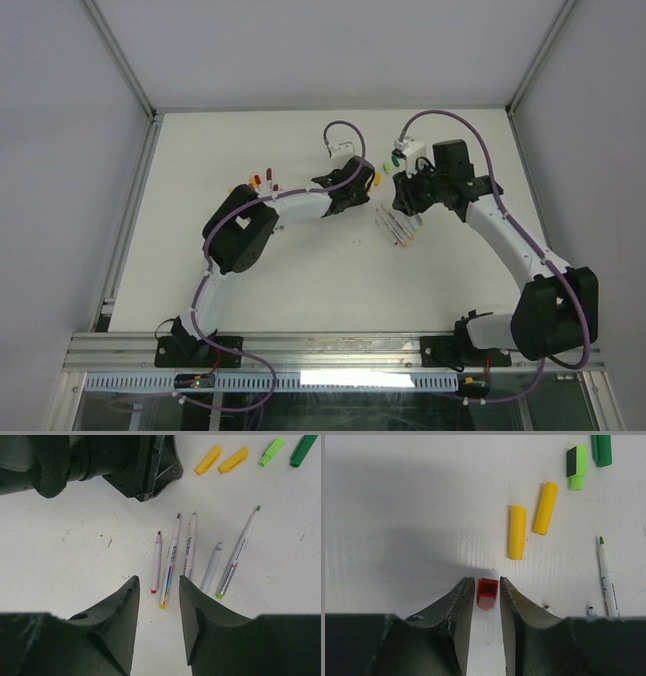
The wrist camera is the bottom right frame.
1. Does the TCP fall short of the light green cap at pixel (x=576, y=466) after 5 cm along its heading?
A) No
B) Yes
B
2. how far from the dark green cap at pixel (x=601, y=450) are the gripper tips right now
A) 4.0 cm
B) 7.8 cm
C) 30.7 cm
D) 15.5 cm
D
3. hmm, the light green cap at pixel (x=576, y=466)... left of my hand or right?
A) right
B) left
A
